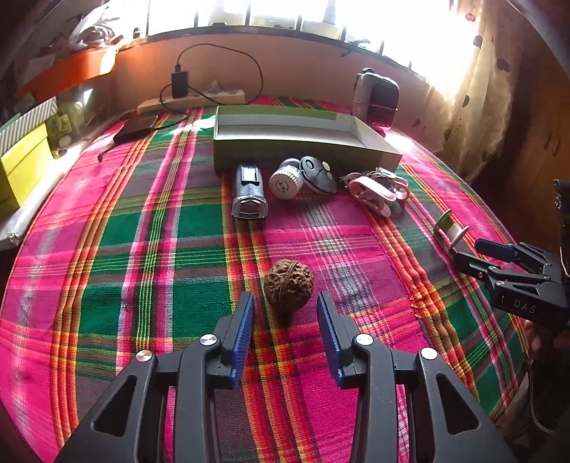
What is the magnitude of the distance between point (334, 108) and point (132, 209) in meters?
0.568

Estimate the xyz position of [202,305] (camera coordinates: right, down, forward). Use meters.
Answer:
(-0.050, 0.038, 0.123)

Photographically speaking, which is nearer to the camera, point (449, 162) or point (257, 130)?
point (257, 130)

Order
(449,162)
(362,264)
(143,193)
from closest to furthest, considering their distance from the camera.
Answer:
(362,264), (143,193), (449,162)

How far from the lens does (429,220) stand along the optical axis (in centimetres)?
21.9

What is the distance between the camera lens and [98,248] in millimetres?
134

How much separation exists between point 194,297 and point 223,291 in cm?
1.9

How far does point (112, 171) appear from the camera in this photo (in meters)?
0.205

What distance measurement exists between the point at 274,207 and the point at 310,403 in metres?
0.153

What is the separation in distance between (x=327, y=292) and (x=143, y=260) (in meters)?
0.129

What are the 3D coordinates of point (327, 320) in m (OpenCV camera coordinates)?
(0.019, 0.035, 0.092)

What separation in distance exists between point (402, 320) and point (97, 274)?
0.226 meters

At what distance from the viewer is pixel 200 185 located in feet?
0.651

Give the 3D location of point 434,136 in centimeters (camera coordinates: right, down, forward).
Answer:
(57.3, -40.5, 62.5)

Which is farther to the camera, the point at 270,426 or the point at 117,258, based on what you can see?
the point at 117,258

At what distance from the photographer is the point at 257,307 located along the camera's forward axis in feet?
0.419

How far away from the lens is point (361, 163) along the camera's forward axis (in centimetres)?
24.9

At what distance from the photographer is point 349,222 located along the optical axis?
19.2 centimetres

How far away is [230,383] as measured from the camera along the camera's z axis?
64 mm

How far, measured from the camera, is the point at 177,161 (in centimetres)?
22.6

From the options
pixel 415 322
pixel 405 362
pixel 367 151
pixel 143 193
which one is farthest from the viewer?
pixel 367 151

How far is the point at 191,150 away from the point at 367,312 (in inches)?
10.52
